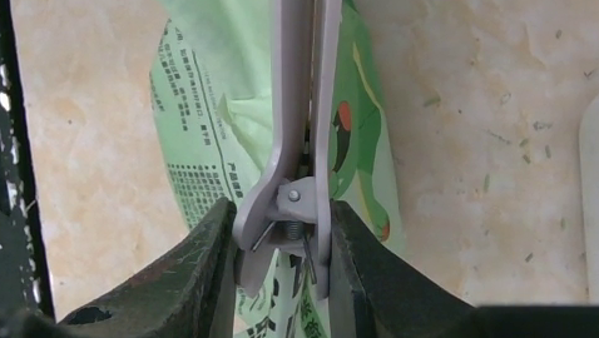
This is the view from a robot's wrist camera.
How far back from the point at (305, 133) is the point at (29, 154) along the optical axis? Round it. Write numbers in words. twenty-one centimetres
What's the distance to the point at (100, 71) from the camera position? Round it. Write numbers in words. thirty-three centimetres
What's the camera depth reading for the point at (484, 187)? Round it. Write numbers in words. thirty-one centimetres
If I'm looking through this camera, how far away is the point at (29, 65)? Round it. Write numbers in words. thirty-four centimetres
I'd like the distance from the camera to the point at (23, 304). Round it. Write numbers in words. thirty-six centimetres
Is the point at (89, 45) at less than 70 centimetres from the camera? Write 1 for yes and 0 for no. 1
